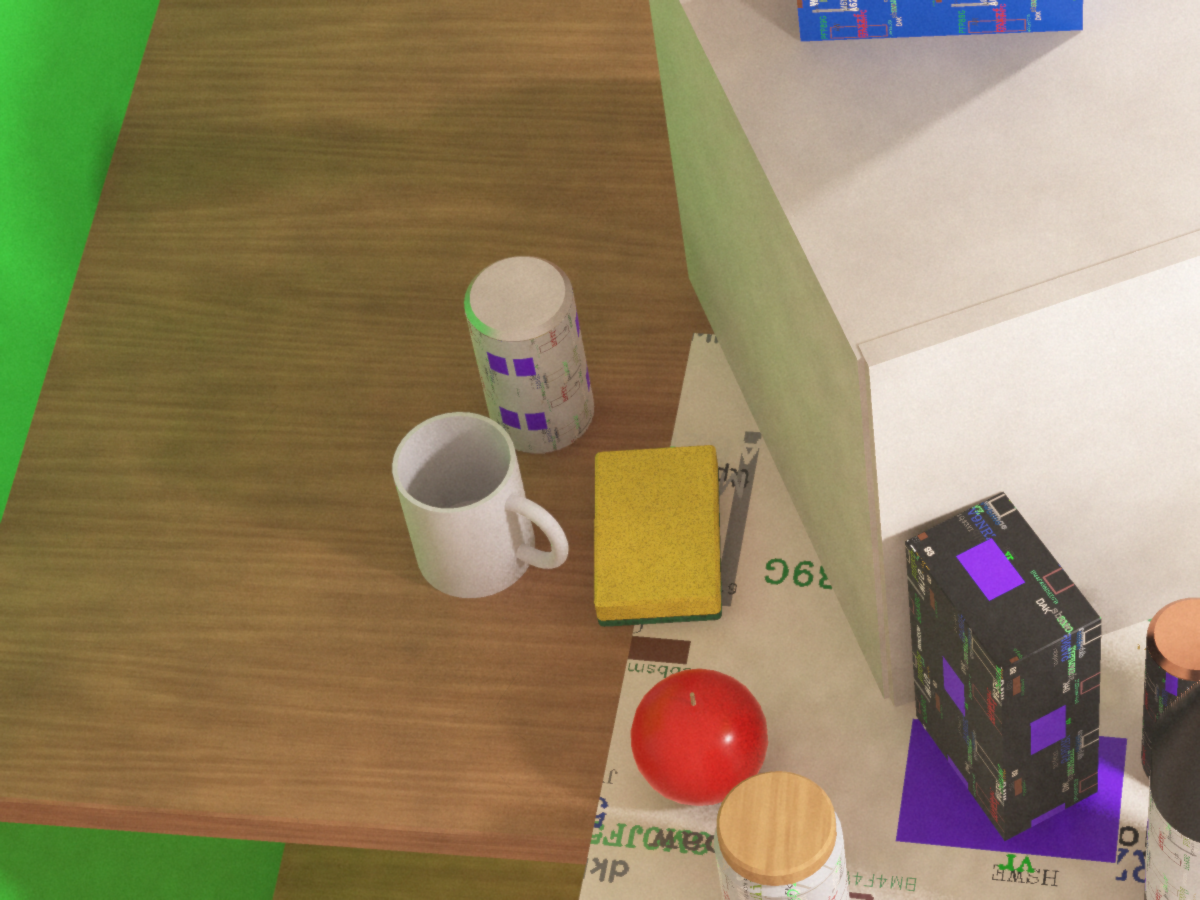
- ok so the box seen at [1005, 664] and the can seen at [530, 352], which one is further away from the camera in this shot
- the can
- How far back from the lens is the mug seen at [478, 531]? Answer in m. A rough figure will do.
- 1.9 m
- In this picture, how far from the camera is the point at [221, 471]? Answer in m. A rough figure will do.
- 2.0 m
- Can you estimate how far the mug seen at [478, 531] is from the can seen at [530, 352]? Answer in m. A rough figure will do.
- 0.1 m
